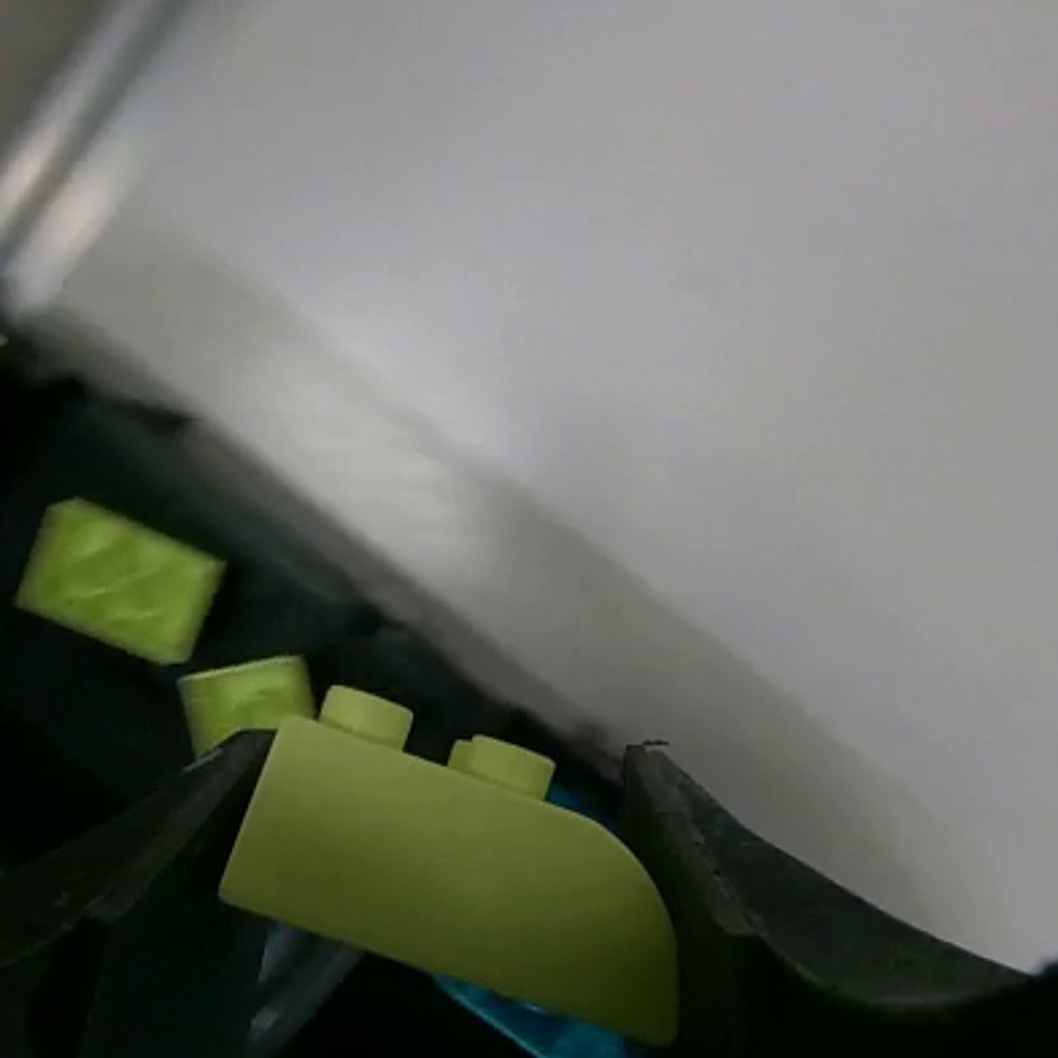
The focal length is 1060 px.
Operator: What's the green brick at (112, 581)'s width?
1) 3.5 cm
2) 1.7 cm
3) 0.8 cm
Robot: 1
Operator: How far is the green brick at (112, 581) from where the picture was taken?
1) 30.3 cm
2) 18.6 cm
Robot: 1
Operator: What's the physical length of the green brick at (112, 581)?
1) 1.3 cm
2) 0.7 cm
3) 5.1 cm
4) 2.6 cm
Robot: 3
